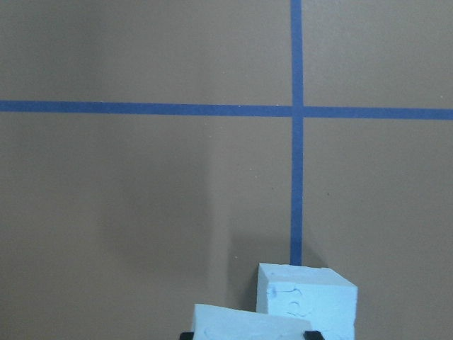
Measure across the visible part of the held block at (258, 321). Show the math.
True size ≈ 5.9 cm
Edges: (192, 321), (308, 321)
Apparent size = 308 - 192 = 116 px
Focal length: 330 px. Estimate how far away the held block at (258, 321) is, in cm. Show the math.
Depth = focal length * true size / apparent size = 330 * 5.9 / 116 = 16.8 cm
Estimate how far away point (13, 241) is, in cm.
27.9
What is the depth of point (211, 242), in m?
0.28
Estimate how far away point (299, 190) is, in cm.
28.4
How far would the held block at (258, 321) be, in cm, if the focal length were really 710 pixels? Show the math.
Depth = focal length * true size / apparent size = 710 * 5.9 / 116 = 36.1 cm
